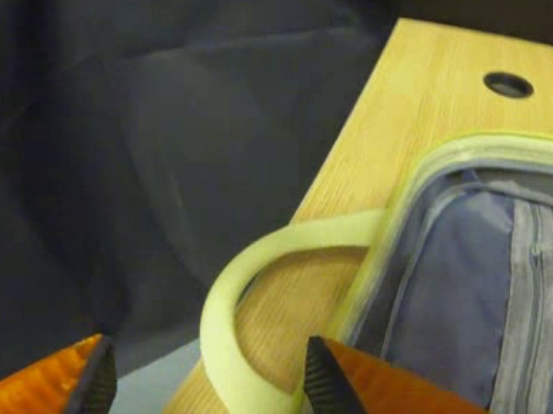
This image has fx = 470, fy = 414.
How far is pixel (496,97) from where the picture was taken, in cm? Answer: 45.8 cm
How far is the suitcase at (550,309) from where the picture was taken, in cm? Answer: 23.4 cm
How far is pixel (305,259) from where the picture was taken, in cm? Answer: 28.4 cm
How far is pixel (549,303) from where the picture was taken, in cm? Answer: 23.6 cm
